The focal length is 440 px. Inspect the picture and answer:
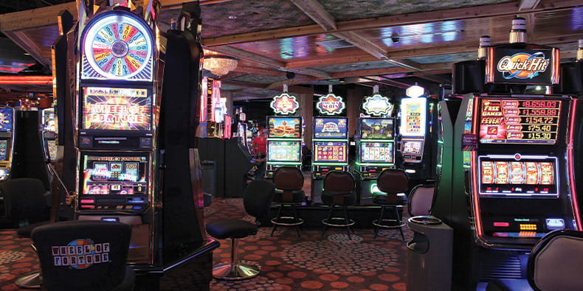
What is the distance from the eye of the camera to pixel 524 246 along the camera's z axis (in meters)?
2.93

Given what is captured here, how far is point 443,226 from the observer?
3367mm

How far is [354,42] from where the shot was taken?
6.95m

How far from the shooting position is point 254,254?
501 centimetres

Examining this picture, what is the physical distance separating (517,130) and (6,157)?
6.91 meters

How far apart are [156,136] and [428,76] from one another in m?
11.1

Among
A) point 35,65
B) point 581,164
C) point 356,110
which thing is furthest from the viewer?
point 356,110

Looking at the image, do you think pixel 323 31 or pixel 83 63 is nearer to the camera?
pixel 83 63

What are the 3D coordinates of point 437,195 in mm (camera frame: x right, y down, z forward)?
(1305, 447, 3877)

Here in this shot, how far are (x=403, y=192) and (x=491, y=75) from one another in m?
3.31

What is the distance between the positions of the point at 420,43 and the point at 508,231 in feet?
16.8

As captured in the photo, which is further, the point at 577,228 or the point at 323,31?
the point at 323,31

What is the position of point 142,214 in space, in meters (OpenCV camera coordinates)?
(-1.05, 0.48, 3.06)

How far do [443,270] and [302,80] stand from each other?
9683 millimetres

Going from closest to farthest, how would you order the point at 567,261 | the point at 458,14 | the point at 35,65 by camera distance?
the point at 567,261, the point at 458,14, the point at 35,65

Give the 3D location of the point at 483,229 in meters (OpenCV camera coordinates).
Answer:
(1.39, 0.61, 3.15)

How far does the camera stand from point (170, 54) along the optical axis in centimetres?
339

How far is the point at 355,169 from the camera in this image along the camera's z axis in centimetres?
779

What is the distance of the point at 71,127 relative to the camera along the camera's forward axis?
141 inches

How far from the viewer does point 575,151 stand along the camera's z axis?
14.1 ft

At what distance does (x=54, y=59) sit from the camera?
3.41 meters

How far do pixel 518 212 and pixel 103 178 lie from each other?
3034mm

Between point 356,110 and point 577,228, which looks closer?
point 577,228
